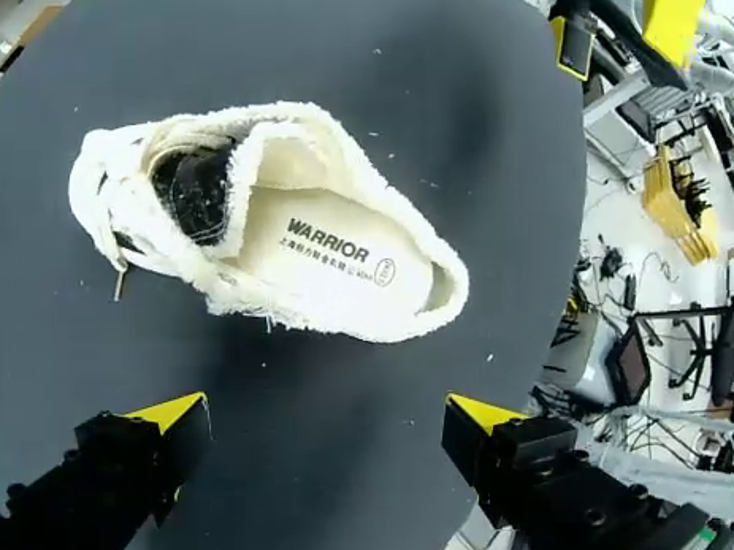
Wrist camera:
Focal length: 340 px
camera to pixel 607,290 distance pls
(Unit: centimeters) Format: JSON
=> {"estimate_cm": 126.3}
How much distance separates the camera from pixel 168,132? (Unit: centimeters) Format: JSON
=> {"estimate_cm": 12.7}
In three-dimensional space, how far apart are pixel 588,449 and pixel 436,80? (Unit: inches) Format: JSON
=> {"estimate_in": 41.1}
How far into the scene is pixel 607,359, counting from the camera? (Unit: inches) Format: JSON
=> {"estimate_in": 31.9}
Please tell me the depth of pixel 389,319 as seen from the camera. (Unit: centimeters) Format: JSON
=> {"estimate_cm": 17.3}
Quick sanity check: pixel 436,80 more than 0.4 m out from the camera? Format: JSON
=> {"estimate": false}
